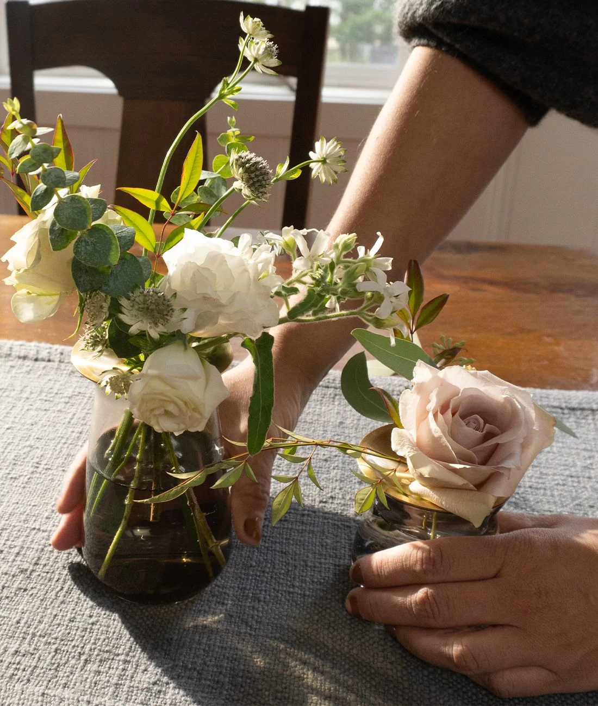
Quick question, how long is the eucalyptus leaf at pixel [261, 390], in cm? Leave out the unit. 5.7
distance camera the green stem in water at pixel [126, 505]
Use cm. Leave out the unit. 59.1
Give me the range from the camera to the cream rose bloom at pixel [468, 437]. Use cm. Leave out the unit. 56.3
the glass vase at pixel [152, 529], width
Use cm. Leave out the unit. 8.0
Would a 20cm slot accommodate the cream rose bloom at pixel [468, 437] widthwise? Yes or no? yes
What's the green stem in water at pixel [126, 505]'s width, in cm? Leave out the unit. 0.4
